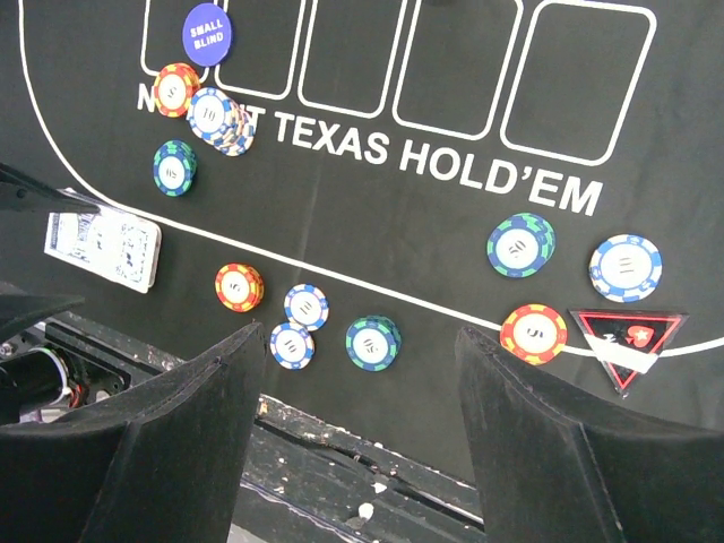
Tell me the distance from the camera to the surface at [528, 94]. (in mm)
293 millimeters.
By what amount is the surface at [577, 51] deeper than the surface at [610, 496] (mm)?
222 millimeters.
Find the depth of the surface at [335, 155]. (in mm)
345 millimeters.
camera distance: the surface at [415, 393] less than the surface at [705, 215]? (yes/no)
No.
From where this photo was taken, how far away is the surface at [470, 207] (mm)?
318 millimeters.
